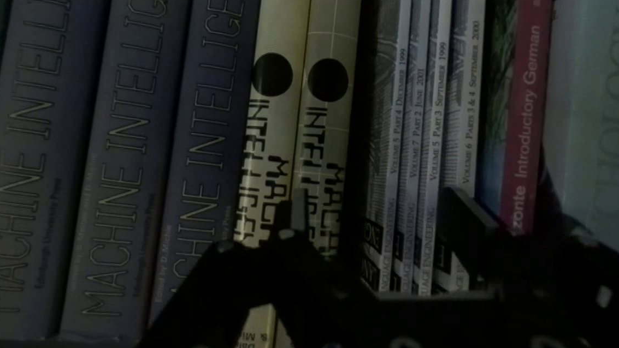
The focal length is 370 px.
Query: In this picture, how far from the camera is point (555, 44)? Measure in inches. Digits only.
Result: 6.4
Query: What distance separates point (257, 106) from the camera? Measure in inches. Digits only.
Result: 7.9
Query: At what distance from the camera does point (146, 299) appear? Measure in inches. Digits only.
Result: 7.7
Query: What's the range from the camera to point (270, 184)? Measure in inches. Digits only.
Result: 8.0
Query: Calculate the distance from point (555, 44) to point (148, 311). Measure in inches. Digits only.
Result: 9.2
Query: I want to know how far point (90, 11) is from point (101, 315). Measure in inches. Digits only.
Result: 6.0
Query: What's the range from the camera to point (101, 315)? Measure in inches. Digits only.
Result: 7.5
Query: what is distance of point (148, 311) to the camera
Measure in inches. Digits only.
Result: 7.8
